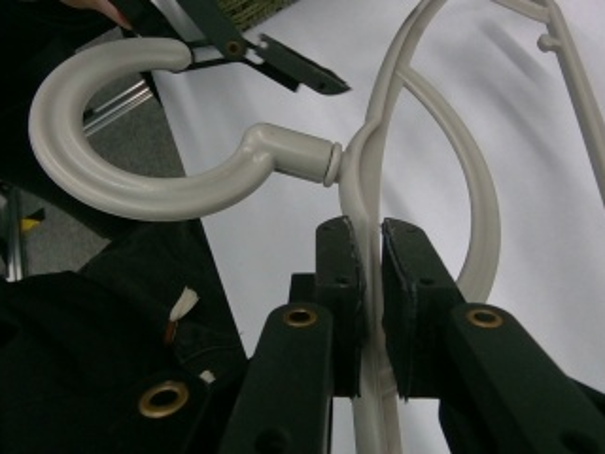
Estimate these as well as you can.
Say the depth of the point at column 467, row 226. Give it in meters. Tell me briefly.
About 0.223 m from the camera.
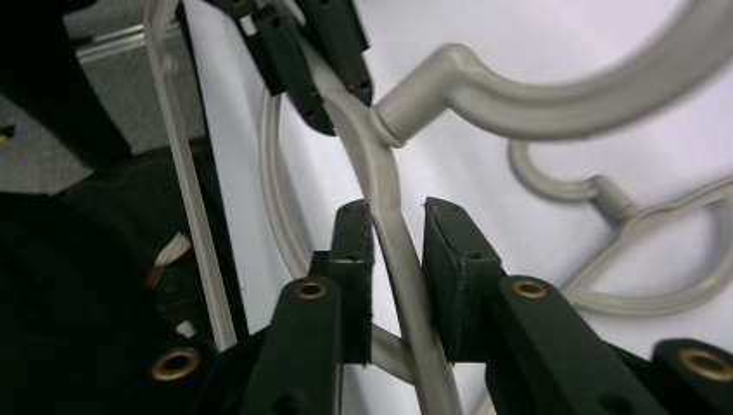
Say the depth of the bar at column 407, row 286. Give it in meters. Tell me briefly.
About 0.086 m from the camera.
